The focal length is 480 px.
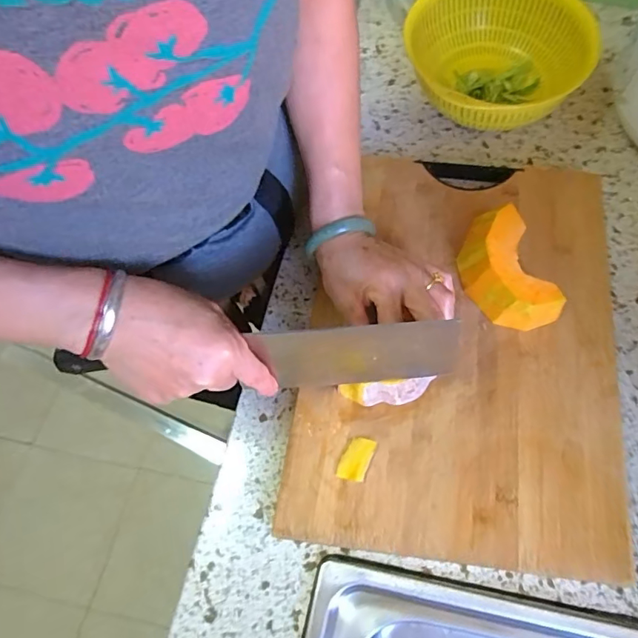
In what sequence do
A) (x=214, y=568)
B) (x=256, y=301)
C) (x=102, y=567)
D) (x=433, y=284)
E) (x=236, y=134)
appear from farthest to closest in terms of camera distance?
(x=102, y=567)
(x=256, y=301)
(x=214, y=568)
(x=433, y=284)
(x=236, y=134)

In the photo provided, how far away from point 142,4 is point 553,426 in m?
0.42

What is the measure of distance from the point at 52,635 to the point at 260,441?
3.359 feet

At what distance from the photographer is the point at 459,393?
1.425 feet

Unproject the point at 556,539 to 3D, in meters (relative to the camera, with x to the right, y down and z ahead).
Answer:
(0.195, 0.180, 0.380)

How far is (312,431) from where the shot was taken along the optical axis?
1.450ft

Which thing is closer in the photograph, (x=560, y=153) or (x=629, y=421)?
(x=629, y=421)

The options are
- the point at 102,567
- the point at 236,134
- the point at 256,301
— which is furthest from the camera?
the point at 102,567

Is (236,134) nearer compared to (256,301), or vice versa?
(236,134)

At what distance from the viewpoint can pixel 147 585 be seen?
1213 mm

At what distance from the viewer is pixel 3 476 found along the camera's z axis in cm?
132.3

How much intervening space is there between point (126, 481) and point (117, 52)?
4.135 feet

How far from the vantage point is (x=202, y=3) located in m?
0.21

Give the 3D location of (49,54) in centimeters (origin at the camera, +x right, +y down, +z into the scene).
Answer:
(-11.0, -11.0, 20.6)

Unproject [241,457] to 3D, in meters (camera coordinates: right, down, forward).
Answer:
(-0.069, 0.127, 0.465)

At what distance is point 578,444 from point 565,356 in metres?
0.08

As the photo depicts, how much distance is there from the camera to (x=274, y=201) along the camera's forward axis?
43.7 cm

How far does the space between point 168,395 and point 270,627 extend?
0.22 metres

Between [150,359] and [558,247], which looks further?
[558,247]

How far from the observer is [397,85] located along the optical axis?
1.964 feet

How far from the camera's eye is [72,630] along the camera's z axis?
45.68 inches

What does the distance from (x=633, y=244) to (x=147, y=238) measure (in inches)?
18.89

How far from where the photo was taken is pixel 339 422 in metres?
0.44
